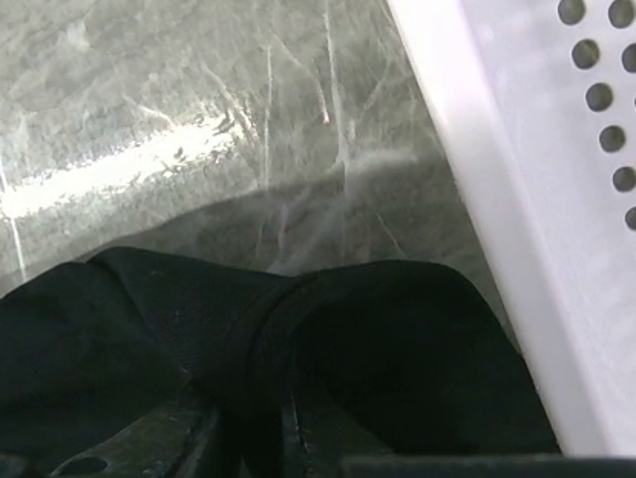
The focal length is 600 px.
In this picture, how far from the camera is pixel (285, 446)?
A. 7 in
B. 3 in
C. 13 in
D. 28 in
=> B
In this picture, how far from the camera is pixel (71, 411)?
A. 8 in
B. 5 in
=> A
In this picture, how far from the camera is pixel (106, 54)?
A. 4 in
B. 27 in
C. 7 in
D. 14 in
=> C
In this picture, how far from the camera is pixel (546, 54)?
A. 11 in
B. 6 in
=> B
